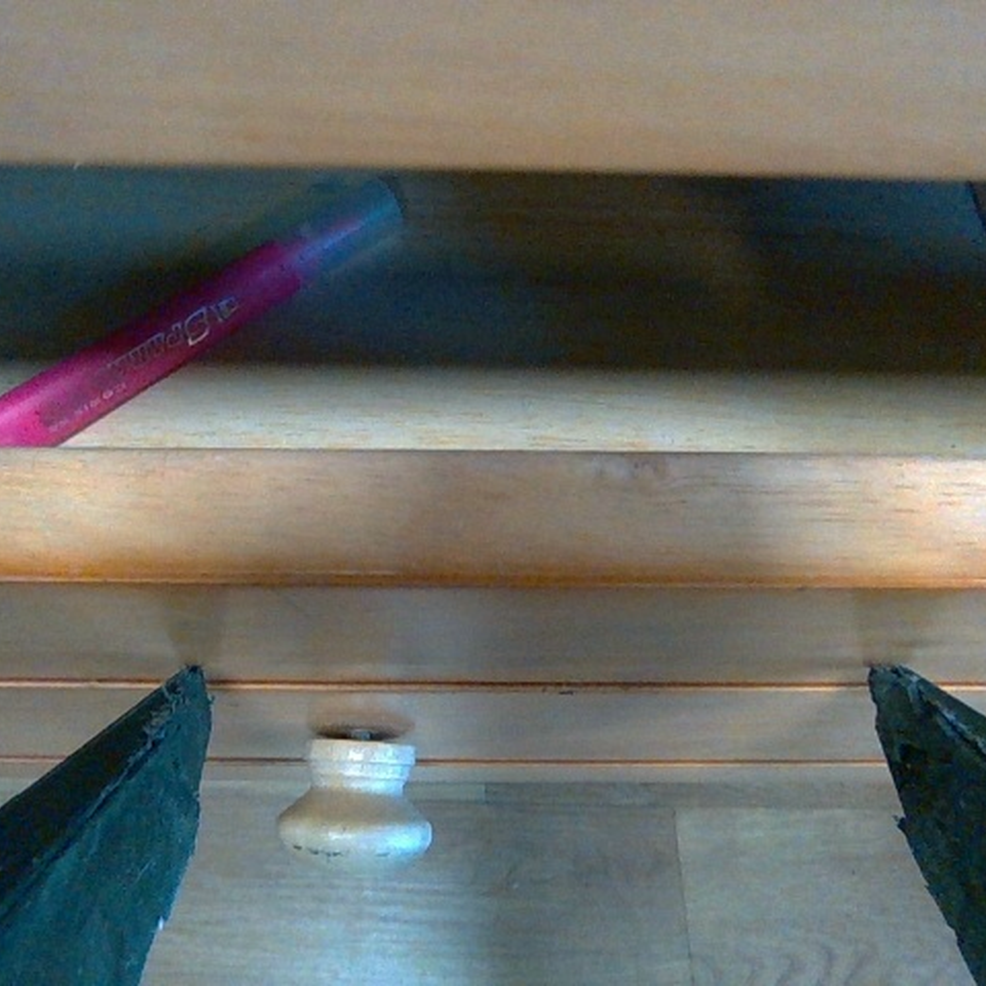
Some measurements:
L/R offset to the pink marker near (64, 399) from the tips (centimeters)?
Estimate: 9.9 centimeters left.
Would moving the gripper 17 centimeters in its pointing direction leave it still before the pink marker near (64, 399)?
no
